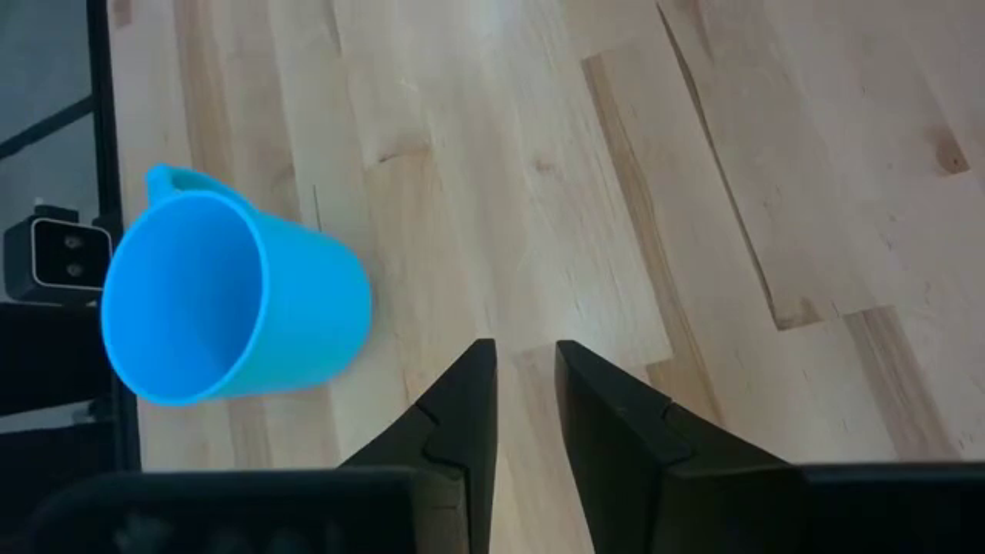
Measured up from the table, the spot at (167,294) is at 0.068 m.
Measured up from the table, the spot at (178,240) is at 0.074 m.
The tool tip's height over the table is 0.130 m.
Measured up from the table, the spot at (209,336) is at 0.045 m.
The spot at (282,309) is 0.080 m above the table.
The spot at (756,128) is 0.000 m above the table.
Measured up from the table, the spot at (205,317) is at 0.047 m.
